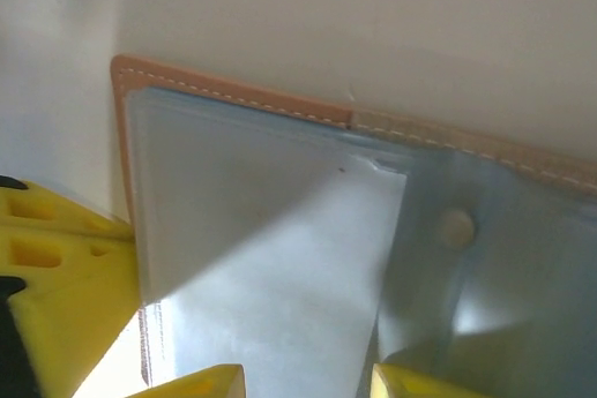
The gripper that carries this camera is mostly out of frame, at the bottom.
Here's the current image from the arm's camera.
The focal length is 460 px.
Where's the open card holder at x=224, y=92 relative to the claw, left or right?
left
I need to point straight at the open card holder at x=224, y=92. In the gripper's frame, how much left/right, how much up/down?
left by 0.7 in / up by 2.2 in
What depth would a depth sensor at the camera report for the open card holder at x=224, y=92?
3.6 in
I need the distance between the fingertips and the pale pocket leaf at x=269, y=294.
0.8 in
